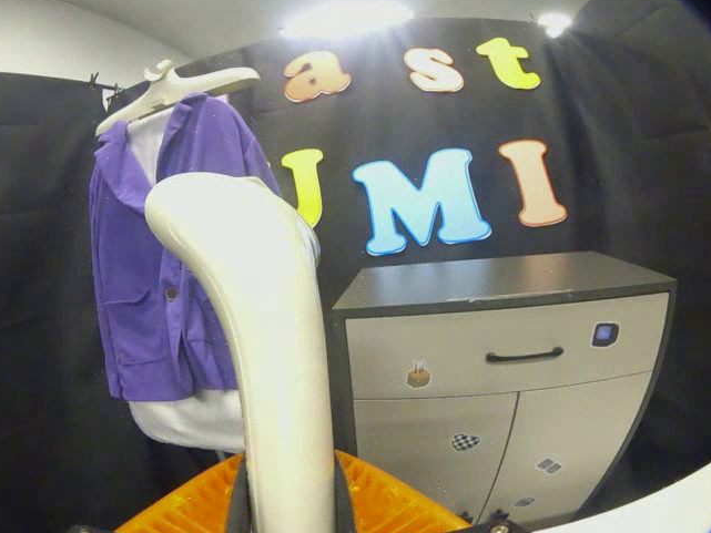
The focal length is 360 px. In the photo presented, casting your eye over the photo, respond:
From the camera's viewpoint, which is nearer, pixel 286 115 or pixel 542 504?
pixel 542 504

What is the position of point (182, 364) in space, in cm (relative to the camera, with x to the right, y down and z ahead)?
(-27.1, 17.6, 50.9)

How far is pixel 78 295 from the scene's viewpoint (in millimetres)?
963

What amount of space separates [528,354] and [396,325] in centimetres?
20.0

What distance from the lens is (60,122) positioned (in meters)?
0.963

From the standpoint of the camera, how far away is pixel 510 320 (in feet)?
1.527

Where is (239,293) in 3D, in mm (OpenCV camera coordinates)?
(-37, 10, 112)

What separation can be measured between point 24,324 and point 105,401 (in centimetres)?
43.5

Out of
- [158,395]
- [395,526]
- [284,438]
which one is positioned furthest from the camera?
[158,395]

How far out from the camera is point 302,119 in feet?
3.443

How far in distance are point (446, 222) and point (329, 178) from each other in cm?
35.8

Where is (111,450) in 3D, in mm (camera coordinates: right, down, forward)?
(-836, 743, 907)

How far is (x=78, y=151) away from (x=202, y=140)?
0.984 m

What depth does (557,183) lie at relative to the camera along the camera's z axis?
0.919 metres

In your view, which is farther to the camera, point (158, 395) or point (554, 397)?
point (158, 395)

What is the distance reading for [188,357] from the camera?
0.519 m

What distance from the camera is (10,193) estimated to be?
29.44 inches

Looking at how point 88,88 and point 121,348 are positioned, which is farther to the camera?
point 88,88

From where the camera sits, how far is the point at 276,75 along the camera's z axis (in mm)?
1065

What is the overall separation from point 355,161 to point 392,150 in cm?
11.3

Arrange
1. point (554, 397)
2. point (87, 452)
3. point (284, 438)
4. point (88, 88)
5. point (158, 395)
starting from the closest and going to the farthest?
point (284, 438)
point (554, 397)
point (158, 395)
point (87, 452)
point (88, 88)

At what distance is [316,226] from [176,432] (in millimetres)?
715

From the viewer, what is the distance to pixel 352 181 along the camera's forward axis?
40.16 inches
